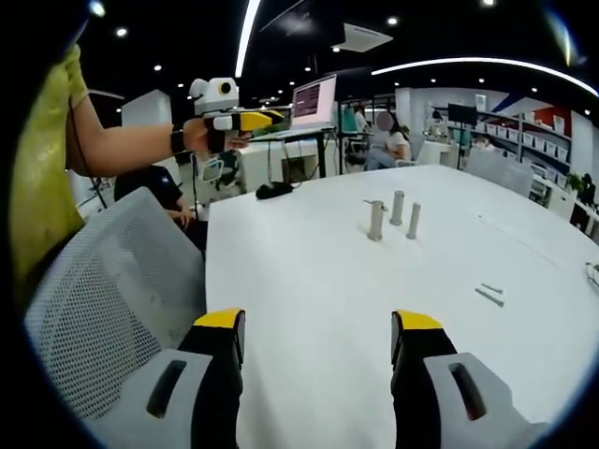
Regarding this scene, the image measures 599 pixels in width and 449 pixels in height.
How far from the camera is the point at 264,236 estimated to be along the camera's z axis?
0.355m

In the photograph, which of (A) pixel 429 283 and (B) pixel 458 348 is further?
(A) pixel 429 283

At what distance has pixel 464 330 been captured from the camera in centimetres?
14.2

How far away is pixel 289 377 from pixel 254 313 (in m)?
0.087

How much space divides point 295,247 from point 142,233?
0.758ft

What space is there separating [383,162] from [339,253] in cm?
204.7

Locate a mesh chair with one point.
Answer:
(104, 299)

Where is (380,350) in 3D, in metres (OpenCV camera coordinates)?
(0.064, 0.115, 0.150)

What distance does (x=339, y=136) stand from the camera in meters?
1.806

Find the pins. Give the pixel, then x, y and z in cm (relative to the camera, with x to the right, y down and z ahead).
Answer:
(394, 218), at (16.1, -1.5, 35.9)

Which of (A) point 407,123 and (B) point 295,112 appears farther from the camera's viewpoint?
(A) point 407,123

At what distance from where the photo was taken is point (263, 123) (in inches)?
9.53

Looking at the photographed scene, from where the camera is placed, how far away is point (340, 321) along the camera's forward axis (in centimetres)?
18.7

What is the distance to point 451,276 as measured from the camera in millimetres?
220

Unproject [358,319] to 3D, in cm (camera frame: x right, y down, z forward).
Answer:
(5.0, 9.7, 18.6)

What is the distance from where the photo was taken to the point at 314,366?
14.3cm

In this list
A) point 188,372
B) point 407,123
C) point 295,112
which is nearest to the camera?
point 188,372

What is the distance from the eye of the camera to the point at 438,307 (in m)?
0.181

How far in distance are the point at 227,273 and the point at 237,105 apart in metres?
0.299
